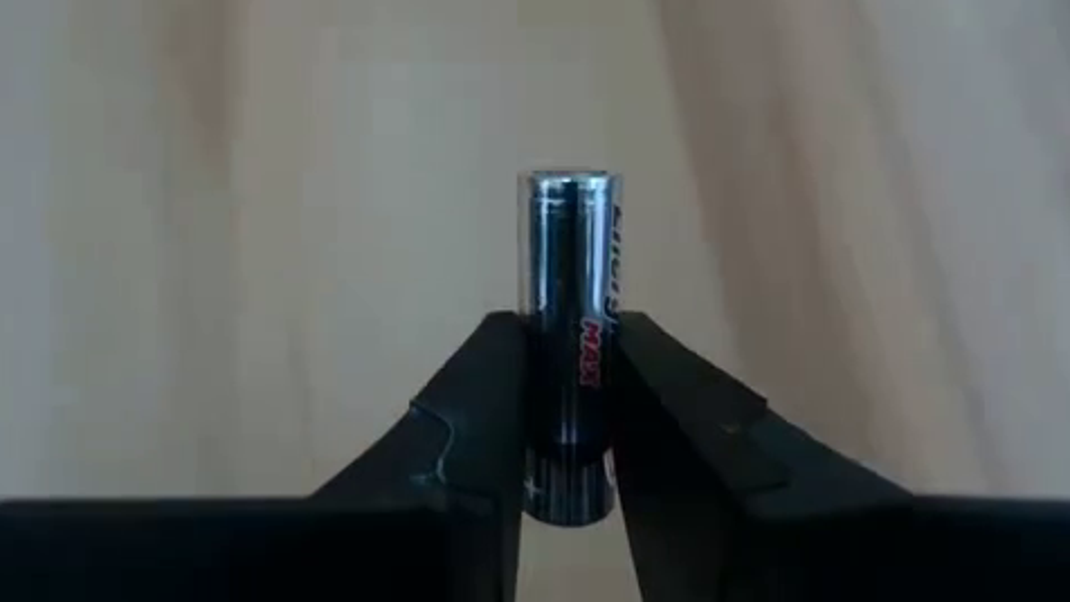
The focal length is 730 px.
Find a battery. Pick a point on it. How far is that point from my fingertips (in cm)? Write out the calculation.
Where the fingertips would meet: at (558, 344), depth ≈ 10.9 cm
Battery: at (569, 317), depth ≈ 9.8 cm
Ahead = object depth − fingertip depth = 9.8 − 10.9 = -1.1 cm
Right of the fingertips ≈ 0.1 cm
Down from the fingertips ≈ -0.5 cm
Straight-line distance = √(ahead² + right² + down²) = √((-1.1)² + 0.1² + (-0.5)²) = 1.2 cm
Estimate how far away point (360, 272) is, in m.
0.17
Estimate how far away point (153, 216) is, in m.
0.17
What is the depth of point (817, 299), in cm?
16.3
